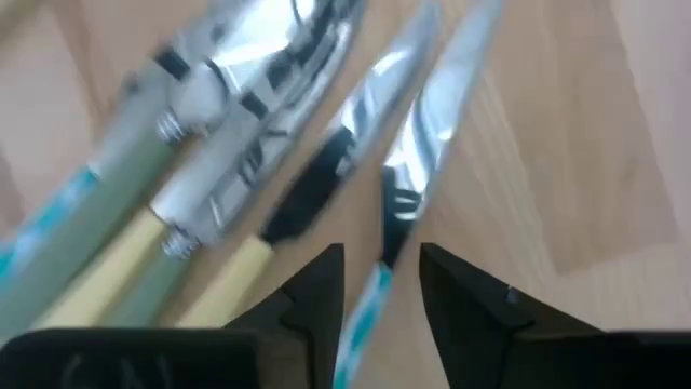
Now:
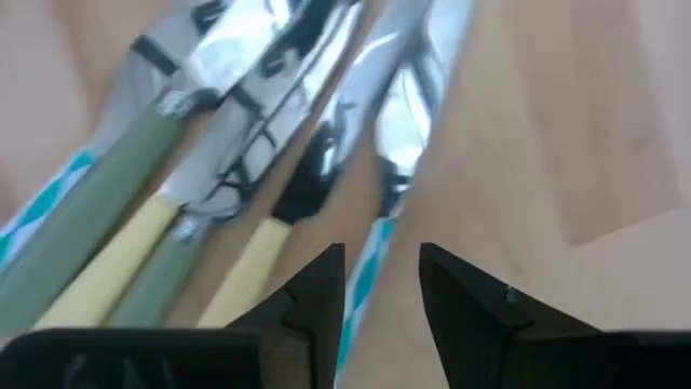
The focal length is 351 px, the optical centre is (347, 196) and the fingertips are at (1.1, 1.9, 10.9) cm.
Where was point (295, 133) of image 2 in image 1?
[287, 155]
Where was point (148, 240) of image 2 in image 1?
[139, 253]
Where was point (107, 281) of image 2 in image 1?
[98, 288]
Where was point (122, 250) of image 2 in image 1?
[114, 258]
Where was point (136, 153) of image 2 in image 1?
[132, 168]
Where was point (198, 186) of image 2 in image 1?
[189, 202]
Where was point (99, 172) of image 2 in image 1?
[98, 184]
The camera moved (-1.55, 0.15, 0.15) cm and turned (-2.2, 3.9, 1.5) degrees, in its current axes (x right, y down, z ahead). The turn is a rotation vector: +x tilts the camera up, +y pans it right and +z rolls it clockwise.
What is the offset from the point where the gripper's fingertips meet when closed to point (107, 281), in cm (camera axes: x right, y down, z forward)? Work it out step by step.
In image 1: (98, 288)
Lens distortion: small
With the camera's turn undone = (98, 288) rotated by (2.2, -3.9, -1.5) degrees = (65, 285)
Shift in x = 65 − 107 = -42 px
Pixels from centre = 65 − 347 = -282 px
Depth = (focal length × move right − pixels from centre × move ahead) / shift = (351 × (-1.55) − (-282) × 0.15) / (-42) = (-544.05 − (-42.3)) / (-42) = -501.75 / (-42) = 11.9 cm
Right of the camera = (x − centre x) × depth / focal length = (107 − 347) × 11.9 / 351 = -8.1 cm
Down from the camera = (y − centre y) × depth / focal length = (281 − 196) × 11.9 / 351 = 2.9 cm
Offset = (right, down, depth) − fingertips = (-8.1, 2.9, 11.9) − (1.1, 1.9, 10.9) = (-9.2, 1.0, 1.0) cm
Between the fingers? no
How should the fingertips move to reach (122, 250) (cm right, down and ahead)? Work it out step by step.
In image 1: (114, 258)
Lens distortion: small
With the camera's turn undone = (114, 258) rotated by (2.2, -3.9, -1.5) degrees = (81, 254)
Shift in x = 81 − 122 = -41 px
Pixels from centre = 81 − 347 = -266 px
Depth = (focal length × move right − pixels from centre × move ahead) / shift = (351 × (-1.55) − (-266) × 0.15) / (-41) = (-544.05 − (-39.9)) / (-41) = -504.15 / (-41) = 12.3 cm
Right of the camera = (x − centre x) × depth / focal length = (122 − 347) × 12.3 / 351 = -7.9 cm
Down from the camera = (y − centre y) × depth / focal length = (250 − 196) × 12.3 / 351 = 1.9 cm
Offset = (right, down, depth) − fingertips = (-7.9, 1.9, 12.3) − (1.1, 1.9, 10.9) = (-9.0, 0.0, 1.4) cm
Between the fingers? no
